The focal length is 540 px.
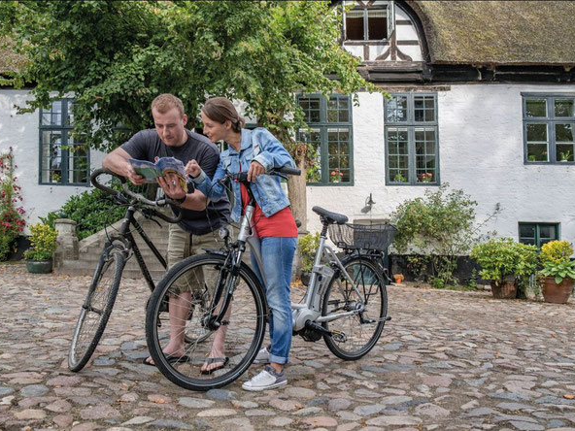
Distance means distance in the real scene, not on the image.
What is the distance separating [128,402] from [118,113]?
8256 millimetres

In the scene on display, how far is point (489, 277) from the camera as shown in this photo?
31.5 feet

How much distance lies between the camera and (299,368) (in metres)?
3.78

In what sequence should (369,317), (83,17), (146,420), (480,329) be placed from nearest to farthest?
1. (146,420)
2. (369,317)
3. (480,329)
4. (83,17)

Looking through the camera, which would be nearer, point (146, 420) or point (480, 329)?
point (146, 420)

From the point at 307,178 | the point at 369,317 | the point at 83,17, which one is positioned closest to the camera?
the point at 369,317

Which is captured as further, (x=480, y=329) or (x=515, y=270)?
(x=515, y=270)

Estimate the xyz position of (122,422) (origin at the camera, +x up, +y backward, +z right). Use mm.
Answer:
(-994, -2590, -789)

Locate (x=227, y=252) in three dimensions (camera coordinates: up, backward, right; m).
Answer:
(-0.22, -3.24, -0.36)

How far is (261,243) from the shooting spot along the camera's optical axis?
3339 mm

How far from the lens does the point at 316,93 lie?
13218 mm

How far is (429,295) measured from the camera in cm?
971

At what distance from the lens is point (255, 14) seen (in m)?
8.70

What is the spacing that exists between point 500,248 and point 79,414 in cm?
853

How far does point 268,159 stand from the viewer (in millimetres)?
3086

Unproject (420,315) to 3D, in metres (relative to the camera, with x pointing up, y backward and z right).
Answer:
(-1.25, -6.68, 1.65)

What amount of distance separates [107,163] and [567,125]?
13.3 m

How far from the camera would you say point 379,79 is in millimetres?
13421

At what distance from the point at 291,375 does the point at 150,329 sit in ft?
3.66

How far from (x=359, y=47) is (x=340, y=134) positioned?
91.7 inches

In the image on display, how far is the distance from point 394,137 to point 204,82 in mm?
5729

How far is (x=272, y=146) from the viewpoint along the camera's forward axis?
3269 mm

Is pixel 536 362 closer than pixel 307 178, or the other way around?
pixel 536 362
